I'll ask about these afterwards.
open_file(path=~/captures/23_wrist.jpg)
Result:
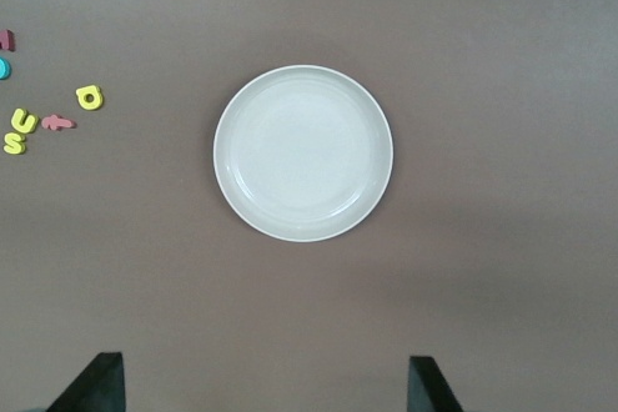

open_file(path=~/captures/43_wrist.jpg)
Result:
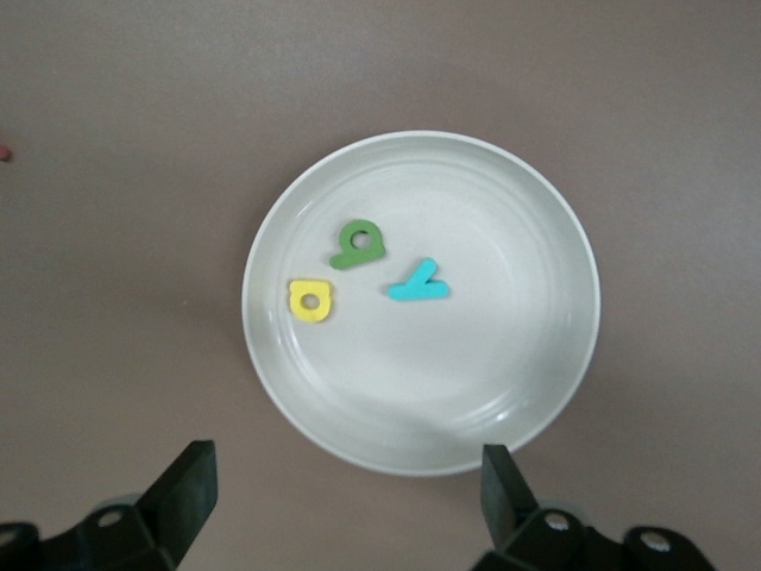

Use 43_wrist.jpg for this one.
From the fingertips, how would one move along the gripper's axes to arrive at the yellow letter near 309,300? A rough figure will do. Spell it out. left three centimetres, then up four centimetres, then forward twelve centimetres
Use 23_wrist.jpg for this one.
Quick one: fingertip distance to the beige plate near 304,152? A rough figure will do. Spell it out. forty centimetres
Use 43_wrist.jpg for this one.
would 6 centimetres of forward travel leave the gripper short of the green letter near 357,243 yep
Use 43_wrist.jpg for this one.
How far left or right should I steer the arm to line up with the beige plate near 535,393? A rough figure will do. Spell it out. right ten centimetres
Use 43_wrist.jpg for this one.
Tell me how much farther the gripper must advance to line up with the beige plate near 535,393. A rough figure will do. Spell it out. eleven centimetres
